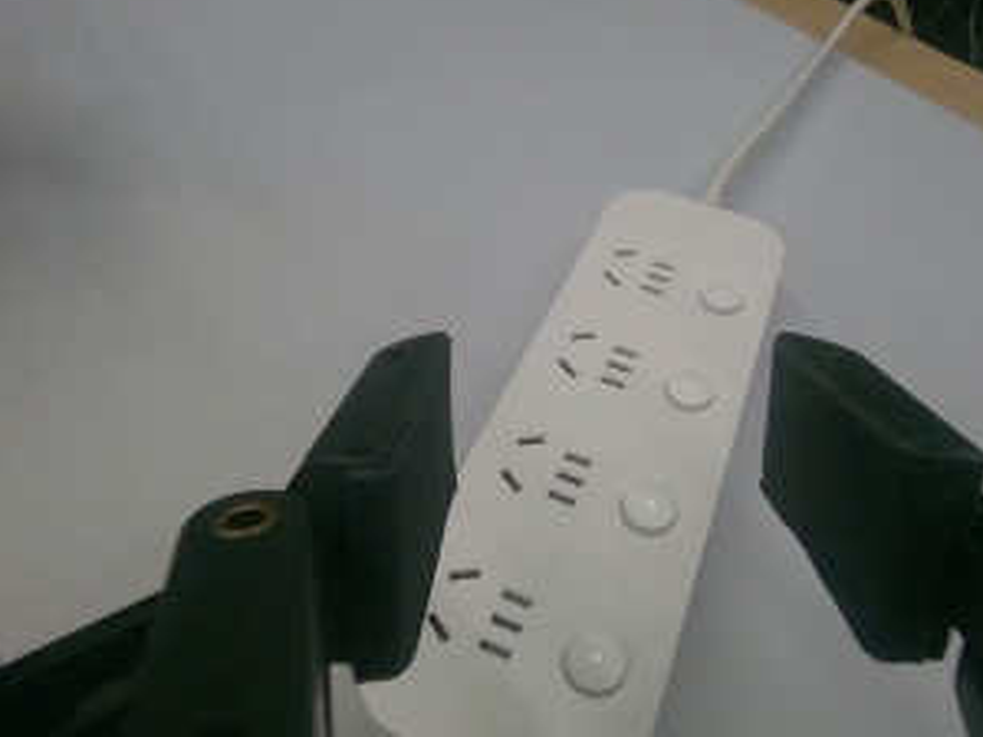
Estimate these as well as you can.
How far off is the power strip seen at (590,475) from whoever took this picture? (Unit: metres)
0.19 metres

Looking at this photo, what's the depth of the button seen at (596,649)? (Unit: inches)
6 inches

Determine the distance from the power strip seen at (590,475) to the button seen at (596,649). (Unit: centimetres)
5 centimetres

